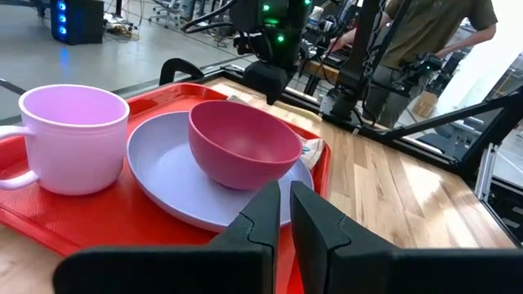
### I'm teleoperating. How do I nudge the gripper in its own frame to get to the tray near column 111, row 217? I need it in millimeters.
You'd move 165mm to the left, 101mm down and 132mm forward.

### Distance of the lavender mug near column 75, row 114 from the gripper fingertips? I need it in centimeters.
Roughly 28.7cm.

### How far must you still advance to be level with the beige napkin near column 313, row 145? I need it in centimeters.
40.7cm along the approach axis.

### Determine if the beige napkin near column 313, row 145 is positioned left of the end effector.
No.

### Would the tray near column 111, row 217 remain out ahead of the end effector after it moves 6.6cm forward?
Yes.

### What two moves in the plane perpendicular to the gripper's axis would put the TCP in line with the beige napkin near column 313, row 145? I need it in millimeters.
Go 89mm to the right and 119mm down.

